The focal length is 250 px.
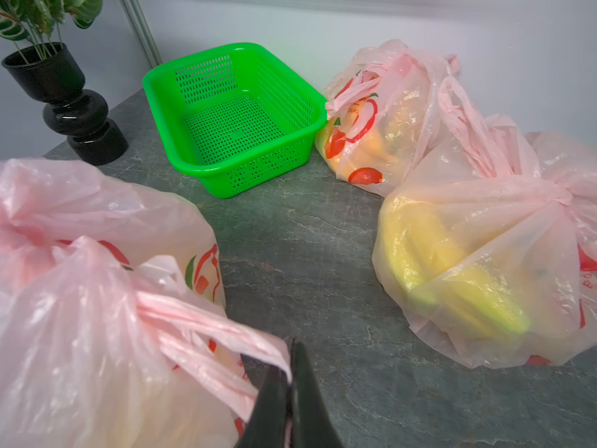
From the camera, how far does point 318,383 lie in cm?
28.0

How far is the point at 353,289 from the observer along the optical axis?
1.110 ft

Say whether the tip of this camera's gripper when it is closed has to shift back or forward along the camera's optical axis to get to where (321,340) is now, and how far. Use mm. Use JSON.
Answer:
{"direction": "forward", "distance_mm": 208}

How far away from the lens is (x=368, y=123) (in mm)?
368

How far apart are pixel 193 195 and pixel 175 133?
0.106 m

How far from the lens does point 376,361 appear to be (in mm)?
291

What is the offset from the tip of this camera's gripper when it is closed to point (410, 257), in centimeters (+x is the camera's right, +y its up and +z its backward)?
(12.5, 1.5, -18.3)

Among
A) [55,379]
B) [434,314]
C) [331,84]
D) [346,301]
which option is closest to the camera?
[55,379]

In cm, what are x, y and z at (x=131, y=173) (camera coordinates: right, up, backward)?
(-33.2, 9.4, -47.8)

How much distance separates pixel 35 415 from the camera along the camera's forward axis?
7.5 cm

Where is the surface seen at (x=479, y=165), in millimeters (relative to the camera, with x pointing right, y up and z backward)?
(181, 55, -260)

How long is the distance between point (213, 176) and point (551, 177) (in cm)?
36.6

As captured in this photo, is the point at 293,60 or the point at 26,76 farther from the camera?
the point at 293,60

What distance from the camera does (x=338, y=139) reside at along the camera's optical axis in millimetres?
394

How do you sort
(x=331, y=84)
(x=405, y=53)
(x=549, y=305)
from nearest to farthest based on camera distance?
1. (x=549, y=305)
2. (x=405, y=53)
3. (x=331, y=84)

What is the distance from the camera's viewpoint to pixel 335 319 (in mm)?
317

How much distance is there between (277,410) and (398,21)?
1.873 feet

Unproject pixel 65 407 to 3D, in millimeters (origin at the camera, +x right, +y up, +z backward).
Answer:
(-74, -54, -77)

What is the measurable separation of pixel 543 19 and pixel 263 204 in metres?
0.492

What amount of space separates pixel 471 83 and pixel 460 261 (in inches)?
15.26

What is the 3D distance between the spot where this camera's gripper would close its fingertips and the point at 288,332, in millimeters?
226

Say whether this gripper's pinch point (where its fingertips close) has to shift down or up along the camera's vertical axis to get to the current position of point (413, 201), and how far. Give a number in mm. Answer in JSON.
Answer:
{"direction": "up", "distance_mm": 74}

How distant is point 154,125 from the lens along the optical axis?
22.38 inches

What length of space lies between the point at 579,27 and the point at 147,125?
0.787 m

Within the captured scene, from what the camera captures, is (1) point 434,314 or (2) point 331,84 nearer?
(1) point 434,314

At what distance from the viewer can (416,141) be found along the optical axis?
0.357m

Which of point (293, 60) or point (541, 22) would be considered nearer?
point (541, 22)
